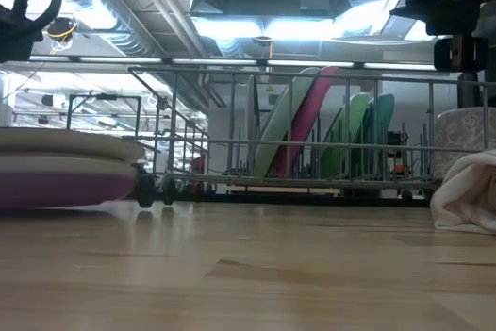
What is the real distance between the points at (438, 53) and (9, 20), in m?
0.394
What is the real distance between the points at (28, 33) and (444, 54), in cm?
39.7
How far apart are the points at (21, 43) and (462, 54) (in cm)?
39.9
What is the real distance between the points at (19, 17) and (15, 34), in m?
0.026
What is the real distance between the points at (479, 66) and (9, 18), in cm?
40.0
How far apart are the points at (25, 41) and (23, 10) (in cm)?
3.0
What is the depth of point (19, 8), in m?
0.255
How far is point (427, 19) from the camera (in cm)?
30.7
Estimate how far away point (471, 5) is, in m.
0.278
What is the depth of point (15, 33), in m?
0.225
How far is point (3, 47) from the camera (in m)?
0.220
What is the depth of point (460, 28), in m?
0.295
